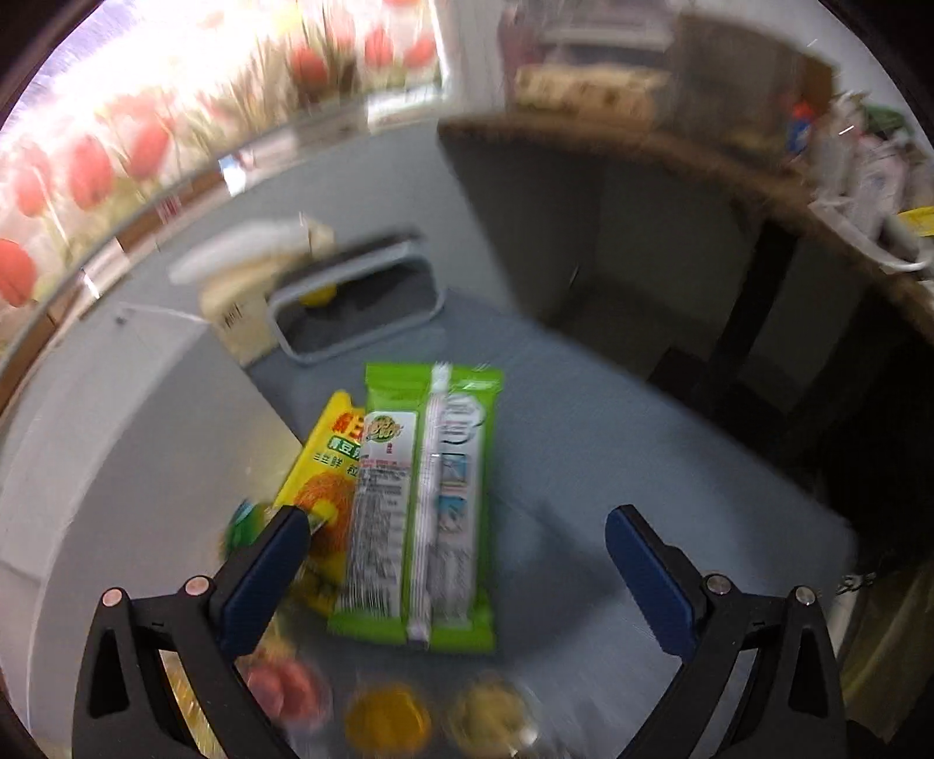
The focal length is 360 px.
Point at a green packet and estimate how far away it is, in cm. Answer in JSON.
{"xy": [416, 586], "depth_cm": 15.1}
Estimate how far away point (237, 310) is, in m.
0.26
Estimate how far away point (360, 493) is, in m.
0.17
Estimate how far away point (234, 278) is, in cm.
24.6
